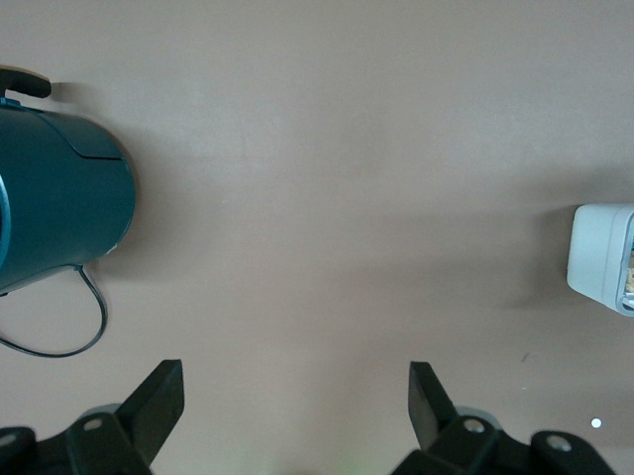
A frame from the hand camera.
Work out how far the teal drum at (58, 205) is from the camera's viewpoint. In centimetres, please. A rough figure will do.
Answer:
42 centimetres.
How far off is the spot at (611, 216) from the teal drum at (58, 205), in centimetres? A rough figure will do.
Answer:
71 centimetres.
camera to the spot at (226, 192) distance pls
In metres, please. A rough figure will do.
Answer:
0.61 metres.
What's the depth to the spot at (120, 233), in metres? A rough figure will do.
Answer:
0.58 metres.
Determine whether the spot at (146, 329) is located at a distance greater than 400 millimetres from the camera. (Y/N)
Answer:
Y.
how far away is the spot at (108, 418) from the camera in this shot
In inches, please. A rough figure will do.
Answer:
4 inches.
